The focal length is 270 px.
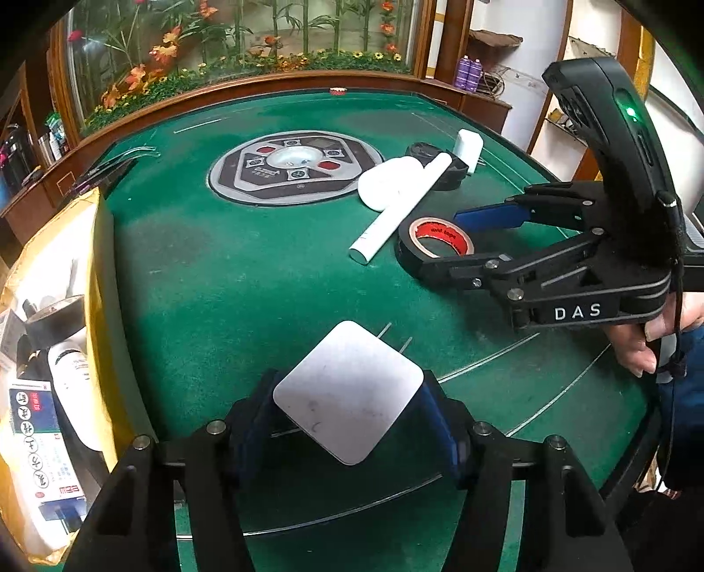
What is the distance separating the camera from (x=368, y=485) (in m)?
0.100

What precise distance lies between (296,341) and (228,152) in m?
0.281

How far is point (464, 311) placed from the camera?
0.159 meters

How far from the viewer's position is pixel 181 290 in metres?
0.154

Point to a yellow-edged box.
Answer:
(101,308)

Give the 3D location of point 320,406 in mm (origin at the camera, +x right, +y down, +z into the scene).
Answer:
(-10, 39, 97)

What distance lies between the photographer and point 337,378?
0.103 m

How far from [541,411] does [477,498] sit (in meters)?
0.116

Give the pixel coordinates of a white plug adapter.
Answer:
[343,405]

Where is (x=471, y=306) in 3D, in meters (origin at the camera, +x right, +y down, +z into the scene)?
(0.080, 0.001, 0.162)

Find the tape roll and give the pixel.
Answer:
(409, 260)

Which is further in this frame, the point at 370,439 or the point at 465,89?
the point at 465,89

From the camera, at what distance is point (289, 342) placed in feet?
0.460

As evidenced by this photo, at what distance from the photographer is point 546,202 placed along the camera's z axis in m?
0.131

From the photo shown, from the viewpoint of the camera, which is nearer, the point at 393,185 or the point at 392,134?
the point at 393,185

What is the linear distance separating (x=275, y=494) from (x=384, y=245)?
0.548 feet

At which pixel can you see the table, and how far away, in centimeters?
[220, 286], 15.8 centimeters

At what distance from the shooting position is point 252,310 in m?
0.150

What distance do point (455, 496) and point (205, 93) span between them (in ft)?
4.537

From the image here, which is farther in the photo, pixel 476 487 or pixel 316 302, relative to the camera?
pixel 316 302

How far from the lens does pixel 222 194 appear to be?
21.9 cm
